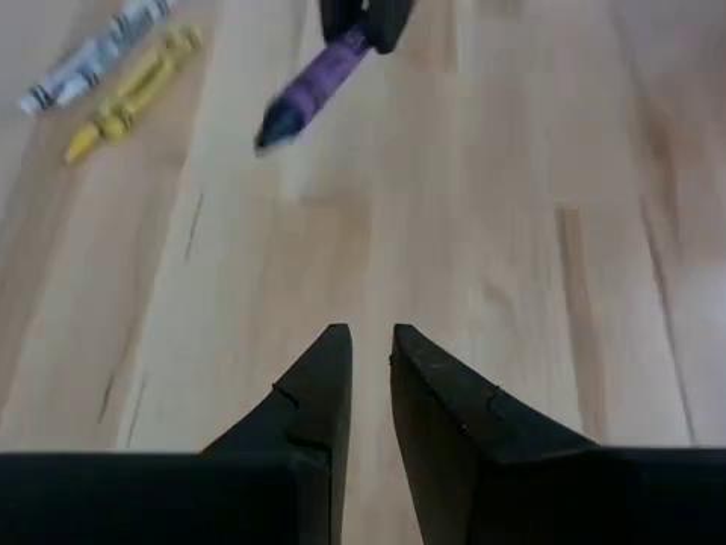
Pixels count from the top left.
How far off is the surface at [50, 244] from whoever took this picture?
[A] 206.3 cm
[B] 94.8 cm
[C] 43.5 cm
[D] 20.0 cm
D
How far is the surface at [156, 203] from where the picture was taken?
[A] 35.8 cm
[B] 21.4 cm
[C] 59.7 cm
B
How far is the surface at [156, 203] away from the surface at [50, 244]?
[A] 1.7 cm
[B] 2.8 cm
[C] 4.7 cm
C
